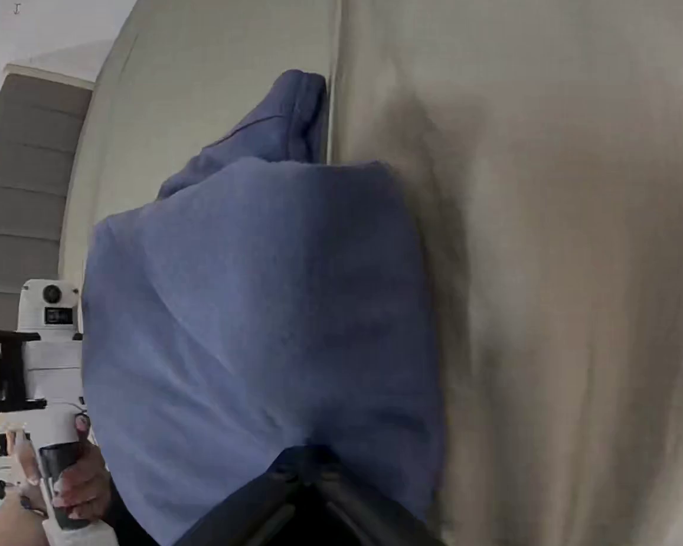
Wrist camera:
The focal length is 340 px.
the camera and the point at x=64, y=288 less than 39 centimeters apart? Yep
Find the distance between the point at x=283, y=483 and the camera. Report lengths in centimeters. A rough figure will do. 8 centimeters
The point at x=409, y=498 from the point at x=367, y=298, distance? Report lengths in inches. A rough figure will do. 3 inches
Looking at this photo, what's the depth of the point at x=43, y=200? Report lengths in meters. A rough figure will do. 0.72 meters
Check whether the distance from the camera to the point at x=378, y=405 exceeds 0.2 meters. Nope
